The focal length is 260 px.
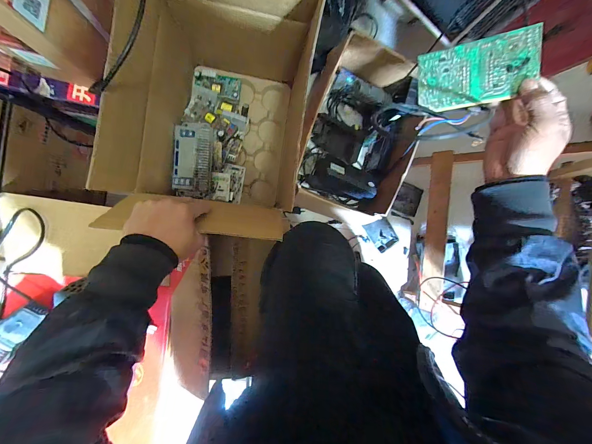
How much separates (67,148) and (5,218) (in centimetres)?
19.1

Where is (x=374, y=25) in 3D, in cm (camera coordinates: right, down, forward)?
(23.7, -59.4, 79.9)

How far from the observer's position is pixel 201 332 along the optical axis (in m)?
0.460

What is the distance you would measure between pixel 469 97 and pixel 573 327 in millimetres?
302

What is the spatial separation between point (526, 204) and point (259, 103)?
2.192 feet

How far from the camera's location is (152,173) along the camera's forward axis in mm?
555

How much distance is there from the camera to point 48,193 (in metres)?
0.544

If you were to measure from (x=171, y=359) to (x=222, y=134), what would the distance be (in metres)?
0.507

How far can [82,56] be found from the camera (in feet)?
1.182

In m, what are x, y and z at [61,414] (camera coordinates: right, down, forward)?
(-0.188, 0.154, 0.212)

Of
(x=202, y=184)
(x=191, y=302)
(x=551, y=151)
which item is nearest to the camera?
(x=551, y=151)

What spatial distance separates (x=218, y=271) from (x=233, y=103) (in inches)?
18.64

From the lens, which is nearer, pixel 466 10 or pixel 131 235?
pixel 131 235

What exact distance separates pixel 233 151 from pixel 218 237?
0.358 m

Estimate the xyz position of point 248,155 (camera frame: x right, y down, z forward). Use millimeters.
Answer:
(-138, -193, 767)

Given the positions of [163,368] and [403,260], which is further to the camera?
[403,260]

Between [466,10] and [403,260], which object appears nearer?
[466,10]

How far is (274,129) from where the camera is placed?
0.767 meters

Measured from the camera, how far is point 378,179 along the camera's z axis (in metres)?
0.757

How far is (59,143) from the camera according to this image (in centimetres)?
54.6

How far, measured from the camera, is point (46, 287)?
1.710 ft

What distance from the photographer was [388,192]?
0.731m

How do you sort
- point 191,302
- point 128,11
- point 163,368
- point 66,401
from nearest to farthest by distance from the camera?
point 66,401 < point 128,11 < point 191,302 < point 163,368
